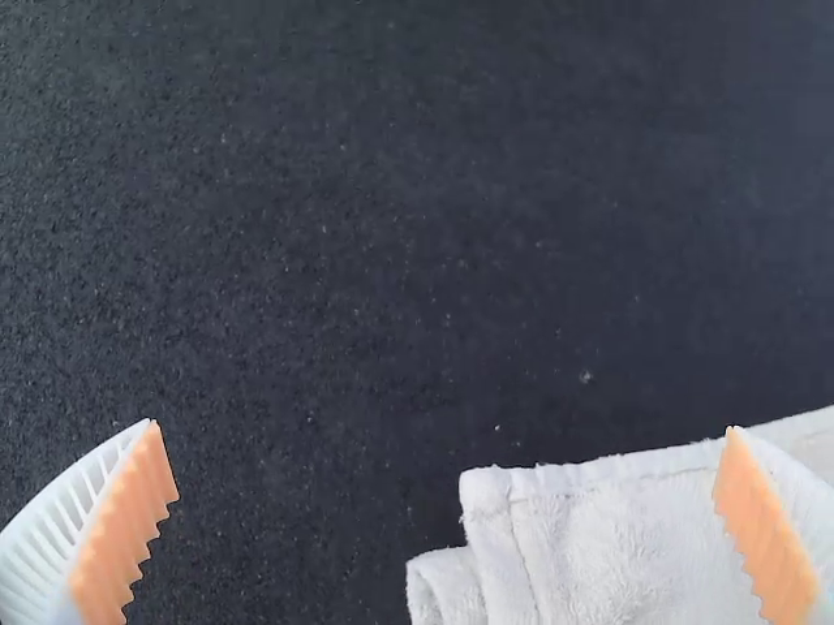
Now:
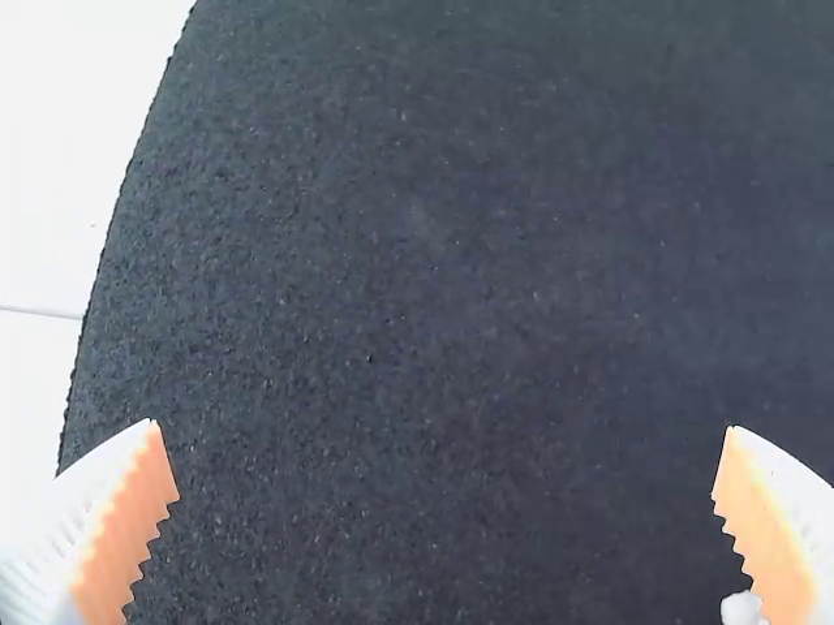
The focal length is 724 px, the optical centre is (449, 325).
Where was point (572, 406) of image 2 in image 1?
[259, 254]
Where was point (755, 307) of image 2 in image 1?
[502, 129]
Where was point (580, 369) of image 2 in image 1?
[269, 211]
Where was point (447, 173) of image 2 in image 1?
[146, 28]
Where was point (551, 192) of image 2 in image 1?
[254, 28]
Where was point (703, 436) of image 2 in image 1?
[425, 280]
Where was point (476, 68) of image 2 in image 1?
out of view
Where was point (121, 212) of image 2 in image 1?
out of view
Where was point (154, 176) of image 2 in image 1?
out of view
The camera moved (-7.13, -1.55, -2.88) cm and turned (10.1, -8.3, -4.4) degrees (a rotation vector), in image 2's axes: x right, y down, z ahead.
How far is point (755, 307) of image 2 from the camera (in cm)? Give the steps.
Same point in image 1: (502, 129)
Lens distortion: too large to triangulate
Depth by eye ≈ 28.3 cm
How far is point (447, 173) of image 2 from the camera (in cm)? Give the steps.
Same point in image 1: (146, 28)
Lens distortion: too large to triangulate
Depth by eye ≈ 28.5 cm
